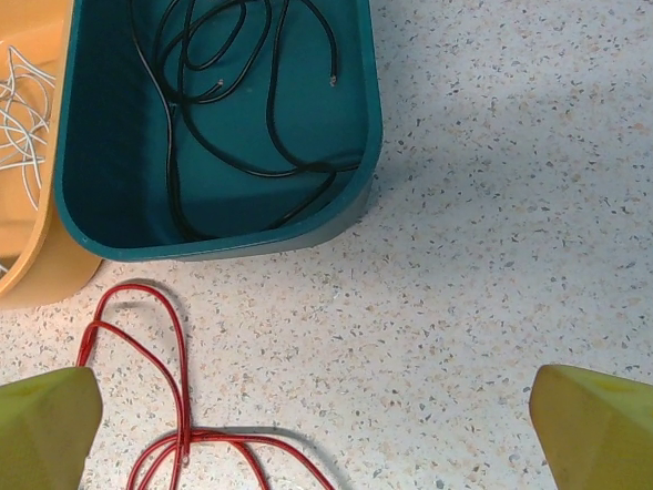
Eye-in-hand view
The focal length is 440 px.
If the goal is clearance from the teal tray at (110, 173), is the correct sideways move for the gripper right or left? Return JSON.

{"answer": "right"}

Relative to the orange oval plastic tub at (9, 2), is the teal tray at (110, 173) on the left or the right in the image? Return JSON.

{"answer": "right"}

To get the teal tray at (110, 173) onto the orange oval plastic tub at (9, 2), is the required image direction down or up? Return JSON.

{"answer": "up"}

